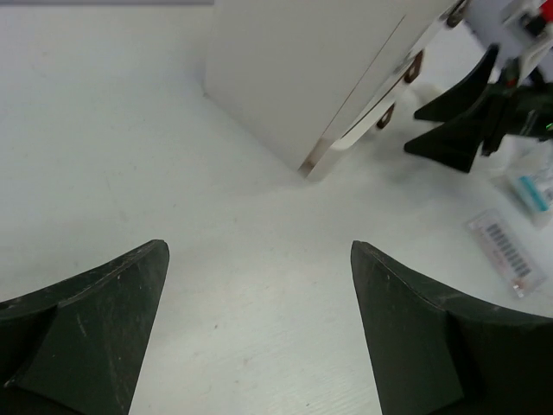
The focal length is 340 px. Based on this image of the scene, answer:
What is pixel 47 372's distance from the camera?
72 millimetres

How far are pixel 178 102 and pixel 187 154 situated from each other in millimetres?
78

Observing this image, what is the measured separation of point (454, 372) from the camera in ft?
0.218

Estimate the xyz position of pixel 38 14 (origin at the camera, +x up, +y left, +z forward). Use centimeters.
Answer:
(25.3, 29.8, 43.2)

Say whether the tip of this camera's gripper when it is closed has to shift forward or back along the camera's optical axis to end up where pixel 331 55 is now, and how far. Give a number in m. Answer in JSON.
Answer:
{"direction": "forward", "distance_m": 0.143}

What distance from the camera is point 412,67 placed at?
0.389m

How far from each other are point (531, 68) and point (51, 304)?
17.46 inches

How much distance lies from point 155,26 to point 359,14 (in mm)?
338

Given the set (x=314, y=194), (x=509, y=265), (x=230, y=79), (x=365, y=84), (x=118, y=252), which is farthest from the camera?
(x=509, y=265)

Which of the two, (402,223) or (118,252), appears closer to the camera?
(118,252)

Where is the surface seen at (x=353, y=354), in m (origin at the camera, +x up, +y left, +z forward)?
(-0.155, -0.091, 0.365)

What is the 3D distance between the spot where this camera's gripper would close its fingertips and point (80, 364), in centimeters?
8.1

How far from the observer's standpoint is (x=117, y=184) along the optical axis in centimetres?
37.1

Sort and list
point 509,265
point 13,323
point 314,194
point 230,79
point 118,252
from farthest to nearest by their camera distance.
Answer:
point 509,265
point 314,194
point 230,79
point 118,252
point 13,323

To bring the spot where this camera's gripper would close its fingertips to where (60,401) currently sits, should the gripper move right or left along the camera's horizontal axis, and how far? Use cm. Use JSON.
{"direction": "left", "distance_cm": 4.4}

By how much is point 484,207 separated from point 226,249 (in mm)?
391

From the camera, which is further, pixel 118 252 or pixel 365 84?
pixel 118 252

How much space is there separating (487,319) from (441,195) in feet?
1.559

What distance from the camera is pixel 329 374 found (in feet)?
1.145

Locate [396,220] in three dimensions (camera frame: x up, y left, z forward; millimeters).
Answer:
(-13, -168, 450)

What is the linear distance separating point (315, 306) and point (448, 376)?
0.314 meters

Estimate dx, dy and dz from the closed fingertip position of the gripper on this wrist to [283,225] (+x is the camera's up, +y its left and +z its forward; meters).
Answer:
(0.000, -0.022, 0.254)

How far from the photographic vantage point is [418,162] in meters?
0.503

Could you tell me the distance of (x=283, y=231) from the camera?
401 mm

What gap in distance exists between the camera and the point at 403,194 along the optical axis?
47.2 cm

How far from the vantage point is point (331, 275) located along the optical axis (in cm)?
39.4
